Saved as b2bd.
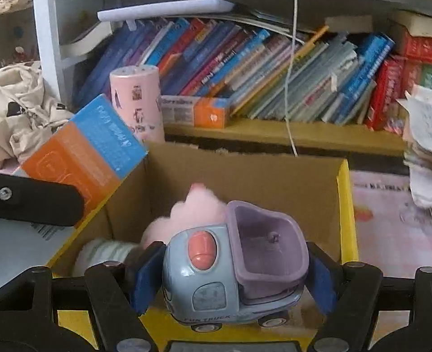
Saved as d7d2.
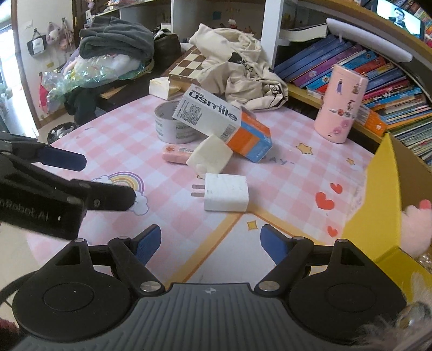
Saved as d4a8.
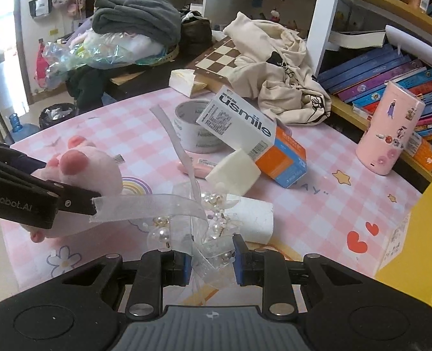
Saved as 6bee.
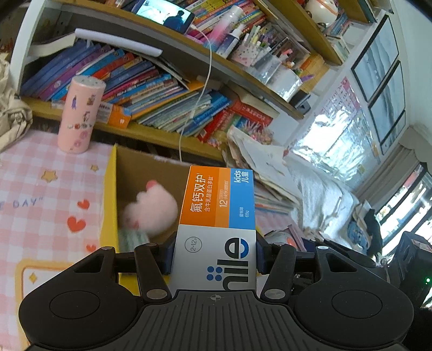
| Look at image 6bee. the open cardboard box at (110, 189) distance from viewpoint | 0.23 metres |
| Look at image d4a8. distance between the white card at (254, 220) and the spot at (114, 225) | 0.14 metres |
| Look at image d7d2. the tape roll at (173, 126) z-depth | 0.30 metres |
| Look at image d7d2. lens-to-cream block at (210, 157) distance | 0.25 metres |
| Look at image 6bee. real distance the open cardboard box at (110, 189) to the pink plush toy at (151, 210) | 0.08 metres |
